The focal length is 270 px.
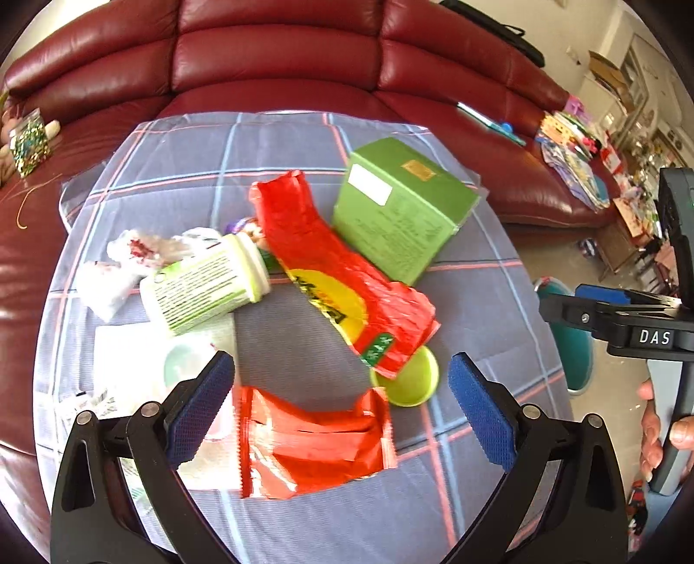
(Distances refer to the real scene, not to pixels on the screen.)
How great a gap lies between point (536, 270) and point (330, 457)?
136.8 centimetres

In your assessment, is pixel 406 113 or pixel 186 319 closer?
pixel 186 319

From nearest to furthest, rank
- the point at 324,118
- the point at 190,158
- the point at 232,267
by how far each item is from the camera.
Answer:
the point at 232,267
the point at 190,158
the point at 324,118

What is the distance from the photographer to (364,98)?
67.5 cm

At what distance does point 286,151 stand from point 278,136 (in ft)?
0.152

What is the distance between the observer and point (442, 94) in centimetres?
82.1

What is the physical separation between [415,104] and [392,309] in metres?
0.857

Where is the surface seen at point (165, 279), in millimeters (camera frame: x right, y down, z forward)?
(-116, -2, 152)

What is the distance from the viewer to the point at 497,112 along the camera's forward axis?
3.044 feet

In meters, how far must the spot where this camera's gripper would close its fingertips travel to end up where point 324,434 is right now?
0.060

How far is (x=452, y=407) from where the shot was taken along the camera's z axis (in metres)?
0.196

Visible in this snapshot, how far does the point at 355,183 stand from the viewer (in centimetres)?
19.9

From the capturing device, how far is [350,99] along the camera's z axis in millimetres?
645

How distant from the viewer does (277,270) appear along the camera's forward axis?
9.10 inches

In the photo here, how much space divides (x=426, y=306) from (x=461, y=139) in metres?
0.681

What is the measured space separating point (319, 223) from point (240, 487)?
0.775 ft

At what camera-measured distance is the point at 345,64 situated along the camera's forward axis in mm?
683

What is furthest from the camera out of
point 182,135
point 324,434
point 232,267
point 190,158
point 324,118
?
point 324,118

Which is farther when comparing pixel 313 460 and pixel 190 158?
pixel 190 158

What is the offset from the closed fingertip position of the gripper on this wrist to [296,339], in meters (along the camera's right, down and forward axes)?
(-0.032, 0.010, 0.072)

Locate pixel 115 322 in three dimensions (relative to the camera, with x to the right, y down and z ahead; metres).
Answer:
(-0.195, 0.035, 0.170)

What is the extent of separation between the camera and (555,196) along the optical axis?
2.285 ft

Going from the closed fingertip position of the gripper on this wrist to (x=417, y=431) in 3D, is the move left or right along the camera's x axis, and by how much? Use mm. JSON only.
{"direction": "right", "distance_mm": 63}

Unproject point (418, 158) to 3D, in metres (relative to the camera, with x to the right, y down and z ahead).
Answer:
(0.066, -0.102, 0.197)

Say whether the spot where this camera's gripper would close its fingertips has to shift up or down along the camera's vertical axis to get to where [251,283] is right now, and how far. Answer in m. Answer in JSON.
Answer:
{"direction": "up", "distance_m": 0.033}

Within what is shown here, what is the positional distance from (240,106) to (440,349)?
2.166 ft
